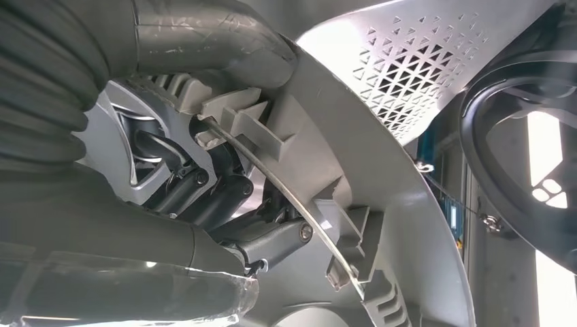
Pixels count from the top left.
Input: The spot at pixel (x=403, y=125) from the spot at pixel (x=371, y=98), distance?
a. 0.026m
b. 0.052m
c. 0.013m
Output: b
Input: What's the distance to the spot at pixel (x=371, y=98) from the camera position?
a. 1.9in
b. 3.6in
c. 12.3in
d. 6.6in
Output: d
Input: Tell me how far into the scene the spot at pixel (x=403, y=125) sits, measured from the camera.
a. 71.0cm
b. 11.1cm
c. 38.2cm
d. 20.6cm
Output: d
